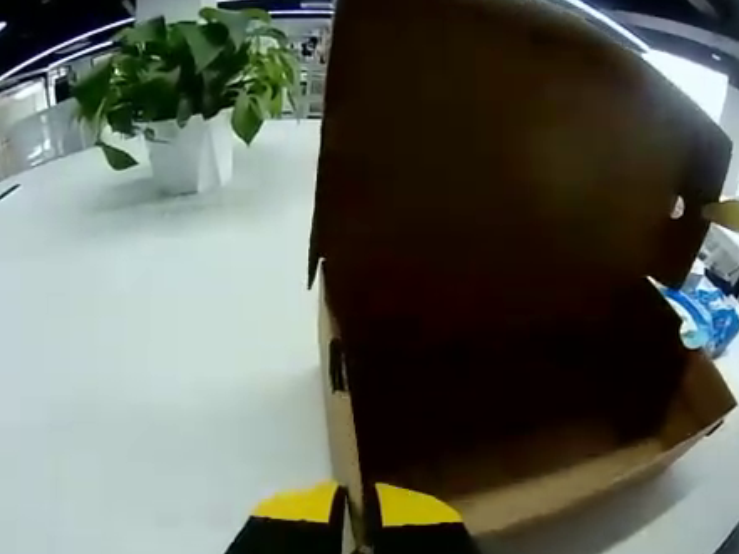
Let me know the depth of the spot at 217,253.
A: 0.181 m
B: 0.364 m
B

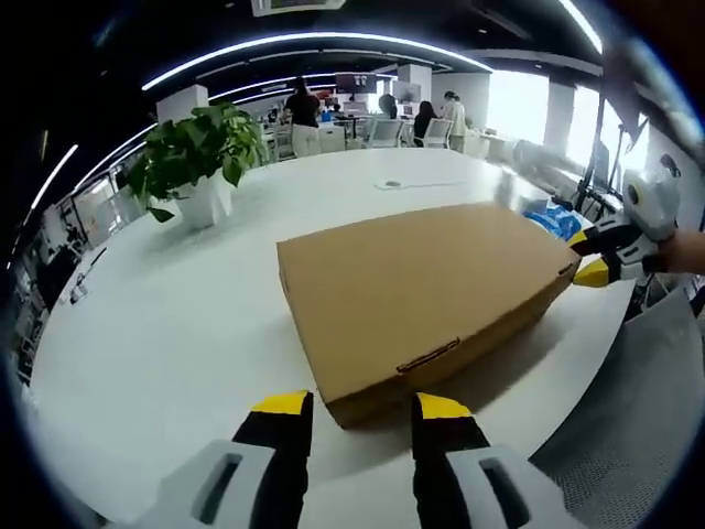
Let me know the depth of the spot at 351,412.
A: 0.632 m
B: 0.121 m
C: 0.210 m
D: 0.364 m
B

